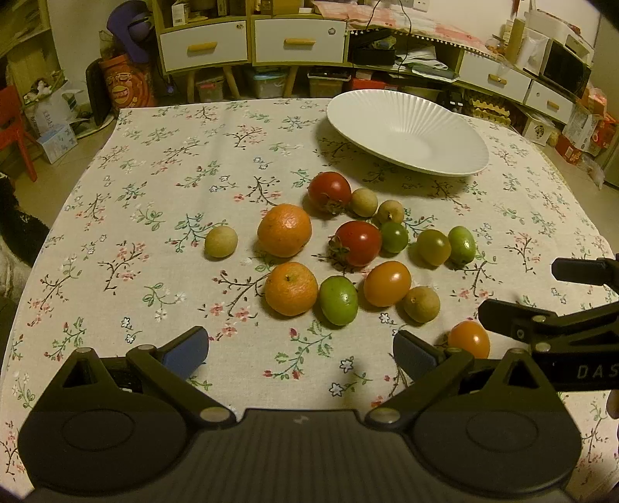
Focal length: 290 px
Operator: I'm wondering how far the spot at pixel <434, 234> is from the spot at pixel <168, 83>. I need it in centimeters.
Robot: It's about 134.1 centimeters.
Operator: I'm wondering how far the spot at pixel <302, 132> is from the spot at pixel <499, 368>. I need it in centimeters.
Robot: It's about 34.6 centimeters.
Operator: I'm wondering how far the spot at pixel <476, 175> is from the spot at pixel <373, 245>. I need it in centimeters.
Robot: It's about 22.5 centimeters.
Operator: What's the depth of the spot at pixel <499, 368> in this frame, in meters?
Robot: The camera is 0.069 meters from the spot at pixel <499, 368>.
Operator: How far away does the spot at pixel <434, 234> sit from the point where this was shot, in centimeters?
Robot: Looks like 22.2 centimeters.
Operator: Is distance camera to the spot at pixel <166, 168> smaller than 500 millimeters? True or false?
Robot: True
